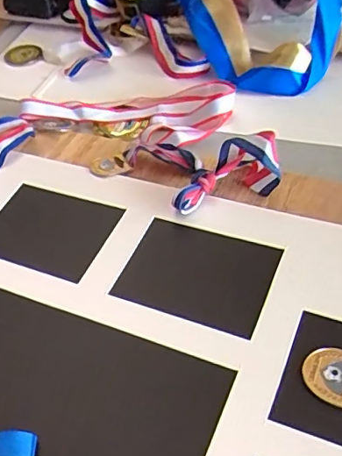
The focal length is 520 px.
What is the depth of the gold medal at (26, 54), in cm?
65.9
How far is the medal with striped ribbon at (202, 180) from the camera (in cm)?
44.5
